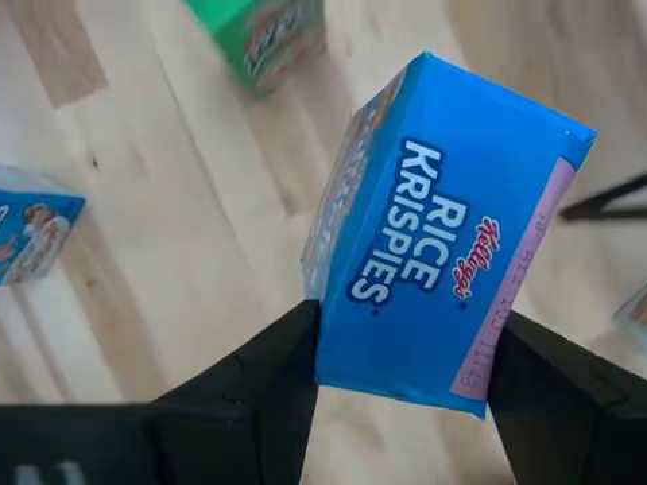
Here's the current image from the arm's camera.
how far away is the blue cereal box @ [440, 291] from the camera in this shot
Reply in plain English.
The z-distance from the camera to the blue cereal box @ [440, 291] is 0.090 meters.
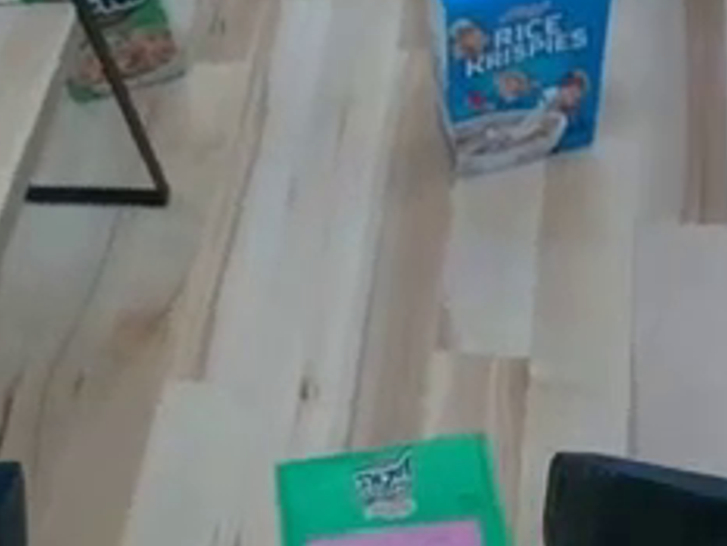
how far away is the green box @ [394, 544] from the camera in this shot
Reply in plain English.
The z-distance from the camera to the green box @ [394, 544] is 0.324 meters.
